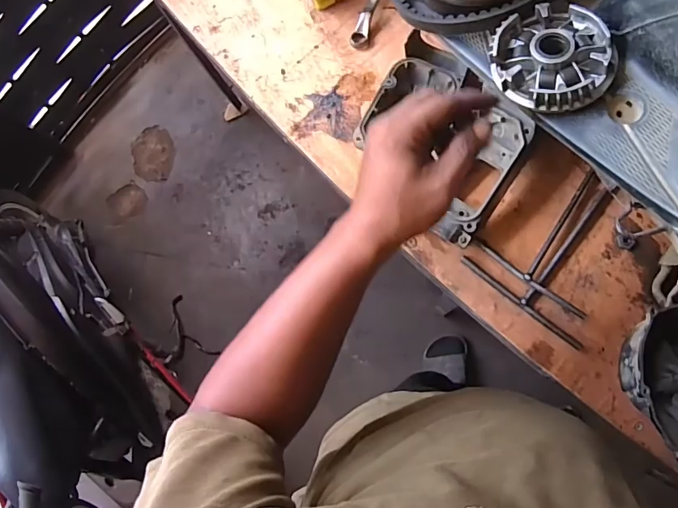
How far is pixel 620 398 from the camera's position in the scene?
0.554 meters

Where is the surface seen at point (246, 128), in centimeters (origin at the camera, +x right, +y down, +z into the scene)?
(-29.2, -36.7, 147.6)

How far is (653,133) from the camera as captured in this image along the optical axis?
0.294m

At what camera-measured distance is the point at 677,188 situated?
0.889 ft

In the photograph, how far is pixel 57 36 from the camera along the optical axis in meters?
1.308

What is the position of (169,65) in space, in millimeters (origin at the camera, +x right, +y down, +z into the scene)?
(-602, -593, 1540)

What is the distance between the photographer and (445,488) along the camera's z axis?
0.276 meters

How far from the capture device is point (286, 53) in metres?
0.688

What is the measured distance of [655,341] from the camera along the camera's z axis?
0.482 meters

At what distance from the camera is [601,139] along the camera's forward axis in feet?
1.047

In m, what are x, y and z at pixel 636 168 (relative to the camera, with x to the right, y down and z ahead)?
(0.203, -0.055, 0.296)

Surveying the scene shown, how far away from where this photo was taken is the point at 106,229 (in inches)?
60.48
